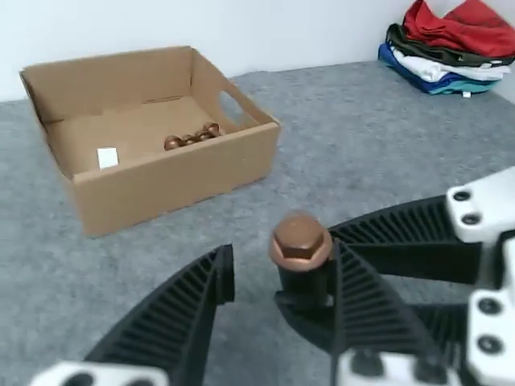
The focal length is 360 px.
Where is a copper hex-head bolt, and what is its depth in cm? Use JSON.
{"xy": [301, 243], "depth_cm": 11.5}
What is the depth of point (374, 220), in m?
0.144
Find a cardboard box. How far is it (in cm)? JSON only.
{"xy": [129, 100], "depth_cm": 44.8}
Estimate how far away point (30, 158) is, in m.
0.366
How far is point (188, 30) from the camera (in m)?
0.487
